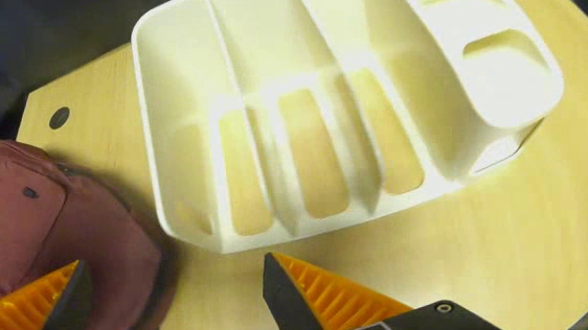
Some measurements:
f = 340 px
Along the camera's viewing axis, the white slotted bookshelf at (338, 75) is 39.4 centimetres out.
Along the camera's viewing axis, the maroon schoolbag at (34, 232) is 30.0 centimetres out.
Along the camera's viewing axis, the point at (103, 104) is 49.7 centimetres out.
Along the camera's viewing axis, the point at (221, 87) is 38.9 centimetres out.
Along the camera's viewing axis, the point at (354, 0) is 31.3 centimetres out.
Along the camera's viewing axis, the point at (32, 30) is 40.5 centimetres out.
